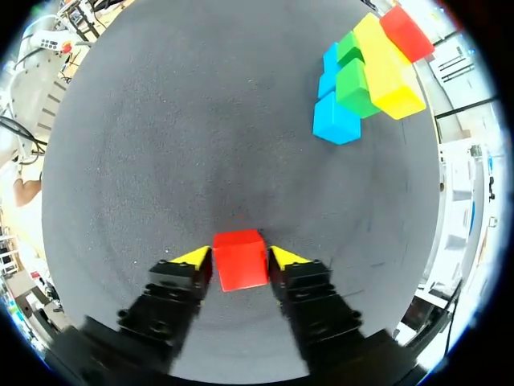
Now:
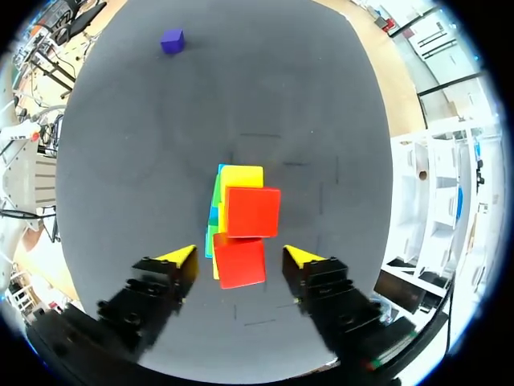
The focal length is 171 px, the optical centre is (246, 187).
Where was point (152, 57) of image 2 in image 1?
out of view
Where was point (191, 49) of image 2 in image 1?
out of view
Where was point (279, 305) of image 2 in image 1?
[374, 261]
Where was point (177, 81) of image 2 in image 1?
out of view
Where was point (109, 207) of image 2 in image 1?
[160, 62]
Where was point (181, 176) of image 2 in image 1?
[285, 46]
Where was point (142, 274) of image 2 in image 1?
on the gripper
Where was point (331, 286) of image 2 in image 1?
on the gripper
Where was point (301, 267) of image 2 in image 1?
on the gripper
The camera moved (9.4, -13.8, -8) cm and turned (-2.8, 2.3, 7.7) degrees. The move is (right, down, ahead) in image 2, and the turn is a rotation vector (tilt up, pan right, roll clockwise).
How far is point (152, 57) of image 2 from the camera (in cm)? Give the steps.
Match in image 1: out of view, so can't triangulate
Depth ~ 18.2 cm
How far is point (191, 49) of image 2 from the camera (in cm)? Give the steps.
Match in image 1: out of view, so can't triangulate
Depth ~ 19.1 cm
